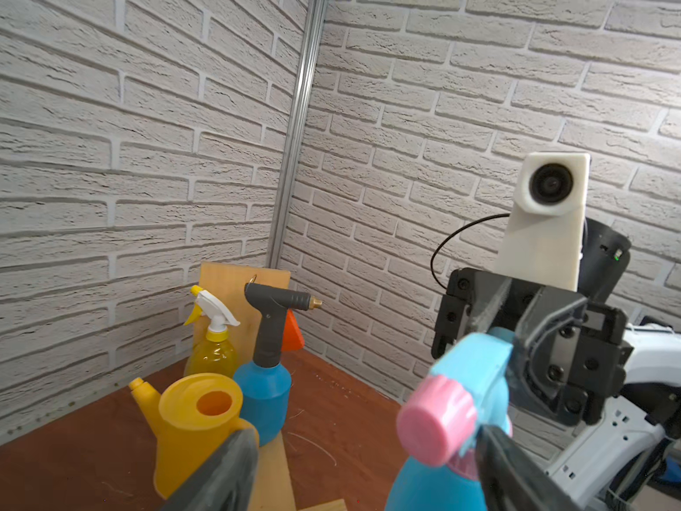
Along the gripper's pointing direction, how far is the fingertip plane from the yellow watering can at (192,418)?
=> ~7.0 in.
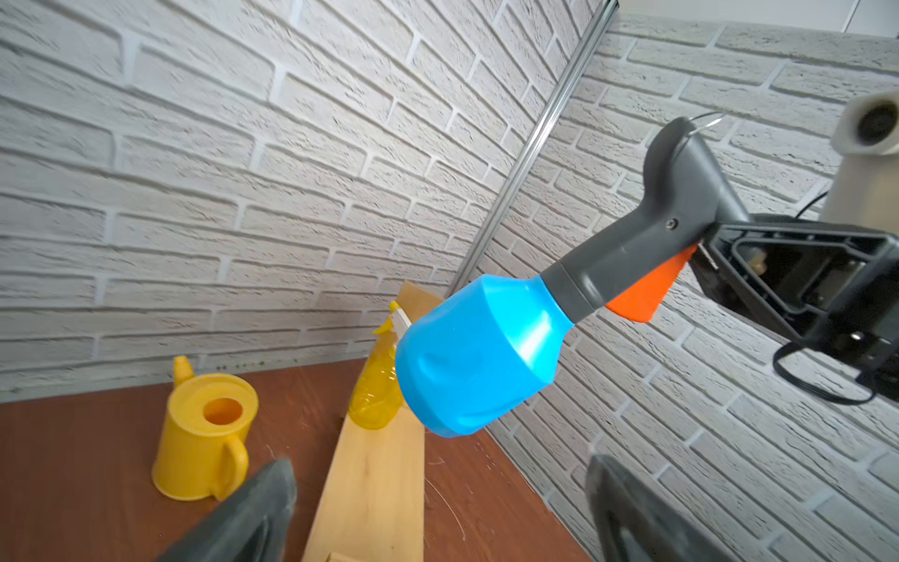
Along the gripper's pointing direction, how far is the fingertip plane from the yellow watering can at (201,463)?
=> ~7.5 in.
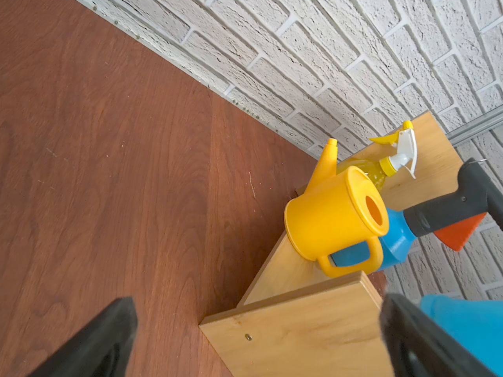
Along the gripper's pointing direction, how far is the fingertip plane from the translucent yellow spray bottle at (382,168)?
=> ~13.2 in.
